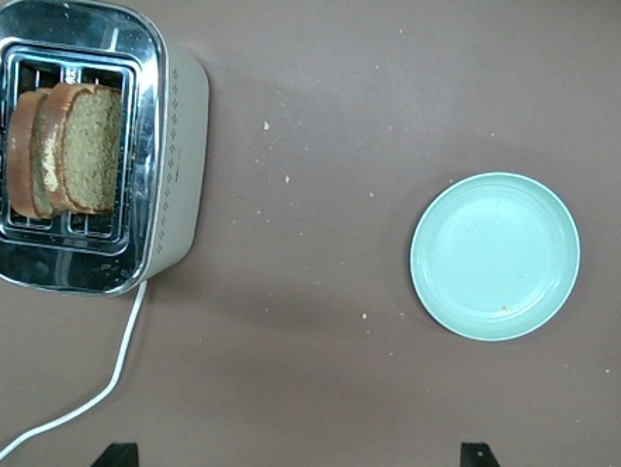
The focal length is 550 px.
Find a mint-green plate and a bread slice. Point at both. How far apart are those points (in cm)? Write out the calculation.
Mint-green plate: pixel (495, 255), depth ≈ 64.5 cm
Bread slice: pixel (83, 114), depth ≈ 43.0 cm
Gap in the image plane ≈ 40.6 cm
Depth gap = 64.5 - 43.0 = 21.5 cm
Total distance = sqrt(gap in the image plane^2 + depth gap^2) = sqrt(40.6^2 + 21.5^2) = 45.9 cm
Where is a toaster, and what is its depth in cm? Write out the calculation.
Location: (45, 41)
Edges: (81, 293), (100, 1)
Size in pixels = sqrt((100 - 81)^2 + (293 - 1)^2) = 293 px
Physical size ≈ 24.4 cm
Distance from the camera = focal length * physical size / size in pixels = 550 * 24.4 / 293 = 45.8 cm
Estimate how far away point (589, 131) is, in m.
0.633
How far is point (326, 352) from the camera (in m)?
0.668
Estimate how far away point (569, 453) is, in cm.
68.9
